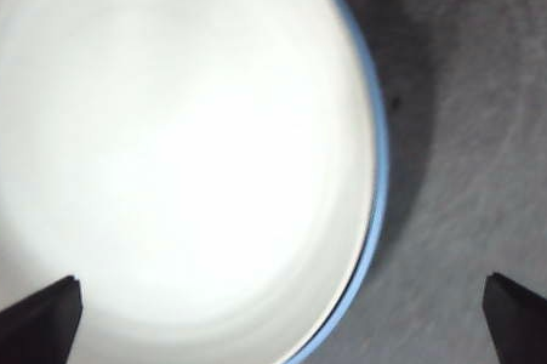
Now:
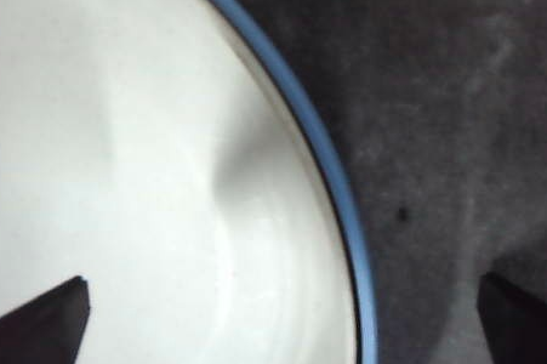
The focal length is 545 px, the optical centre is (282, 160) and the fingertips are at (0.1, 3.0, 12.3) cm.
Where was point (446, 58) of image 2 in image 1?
out of view
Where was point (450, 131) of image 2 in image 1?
[426, 41]
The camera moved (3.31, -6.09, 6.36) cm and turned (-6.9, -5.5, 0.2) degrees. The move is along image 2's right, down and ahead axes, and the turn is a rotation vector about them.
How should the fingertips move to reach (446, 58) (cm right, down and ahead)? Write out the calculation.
In image 1: out of view, so can't triangulate
Depth by eye ≈ 12.2 cm
Right of the camera = (x - centre x) · depth / focal length = (446 - 282) · 12.2 / 545 = 3.7 cm
Down from the camera = (y - centre y) · depth / focal length = (58 - 160) · 12.2 / 545 = -2.3 cm
From the fingertips = (right, down, depth) - fingertips = (3.7, -2.3, 12.2) - (0.1, 3.0, 12.3) = (3.6, -5.3, -0.1) cm
Is that point where the fingertips would close? no
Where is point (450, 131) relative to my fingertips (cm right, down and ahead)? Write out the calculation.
In image 1: (426, 41)
Lens distortion: small
Without the rotation = (426, 41) rotated by (6.9, 5.5, -0.2) degrees = (489, -36)
Disparity in y = -36 - 131 = -167 px
Pixels from centre = -36 - 160 = -196 px
Depth = (focal length · move down - pixels from centre · move ahead) / disparity = (545 · (-6.09) - (-196) · 6.36) / (-167) = (-3319.05 - (-1246.56)) / (-167) = -2072.49 / (-167) = 12.4 cm
Right of the camera = (x - centre x) · depth / focal length = (450 - 282) · 12.4 / 545 = 3.8 cm
Down from the camera = (y - centre y) · depth / focal length = (131 - 160) · 12.4 / 545 = -0.7 cm
From the fingertips = (right, down, depth) - fingertips = (3.8, -0.7, 12.4) - (0.1, 3.0, 12.3) = (3.7, -3.7, 0.1) cm
Is that point where the fingertips would close? no
